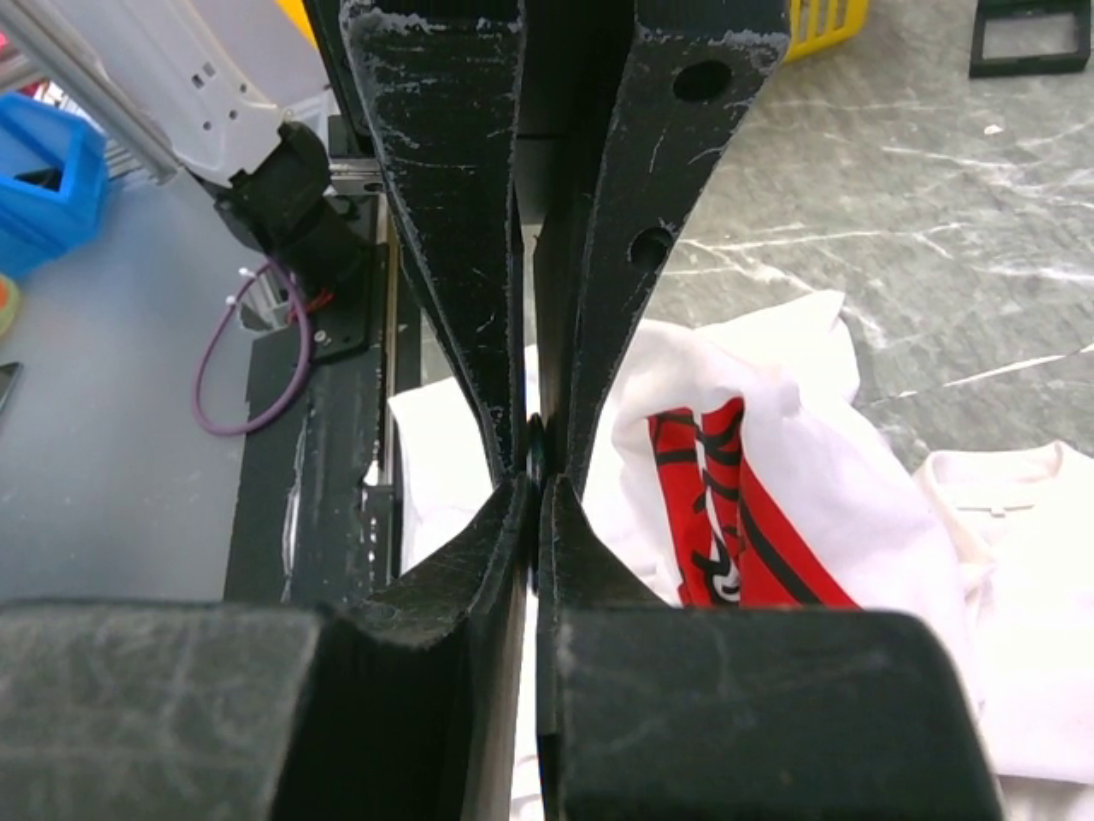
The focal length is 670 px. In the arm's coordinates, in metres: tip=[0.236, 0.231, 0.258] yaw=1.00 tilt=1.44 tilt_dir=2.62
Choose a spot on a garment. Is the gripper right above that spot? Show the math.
Garment: pixel (1016, 512)
Where the gripper would land: (694, 680)
Offset right in the picture ~ 0.168 m
Offset up in the picture ~ 0.070 m
Picture right, in the arm's axes = (cos(yaw), sin(yaw)) = (cos(1.00), sin(1.00)) = (0.540, 0.841)
Picture up, in the arm's axes = (-sin(yaw), cos(yaw)) = (-0.841, 0.540)
Move = offset right * picture right + offset up * picture up = 0.168 * (0.540, 0.841) + 0.070 * (-0.841, 0.540) = (0.032, 0.179) m
Target = tip + move = (0.236, 0.231) + (0.032, 0.179) = (0.268, 0.410) m
Length of the move = sqrt(0.032**2 + 0.179**2) = 0.182 m
Lined up (within 0.02 m)? 0.182 >= 0.02, so no
